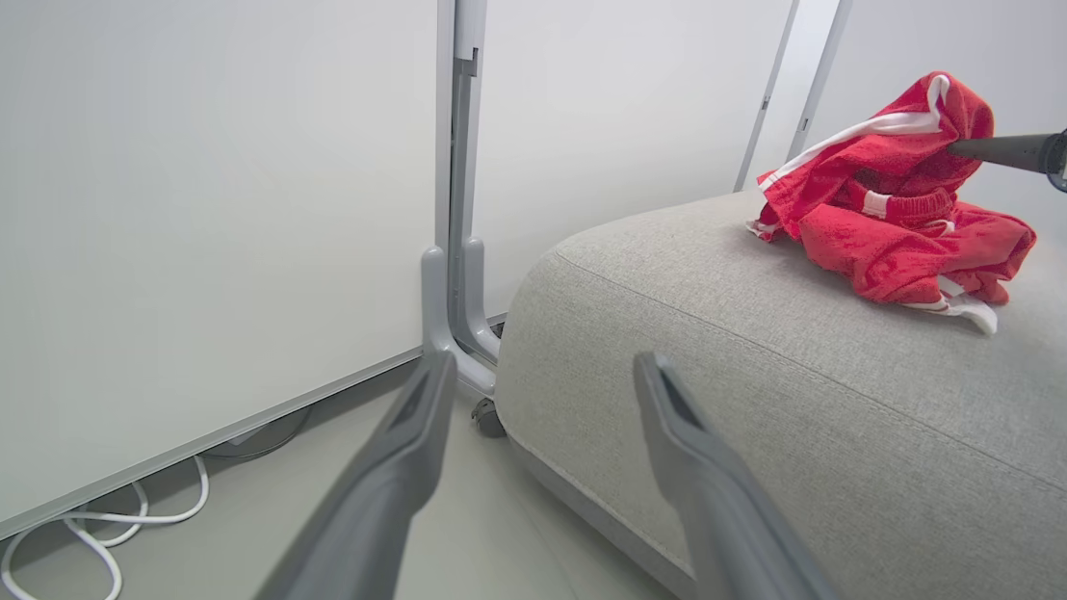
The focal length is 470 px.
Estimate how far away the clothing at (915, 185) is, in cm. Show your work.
Actual span ≈ 17.1 cm
Endpoints: (855, 290), (971, 89)
Span in pixels = √((971 − 855)² + (290 − 89)²) = 232 px
Depth = focal length × actual span / span in pixels = 470 × 17.1 / 232 = 34.6 cm
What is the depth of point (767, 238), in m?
0.472
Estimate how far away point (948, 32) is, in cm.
101.5
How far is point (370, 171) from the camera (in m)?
0.567
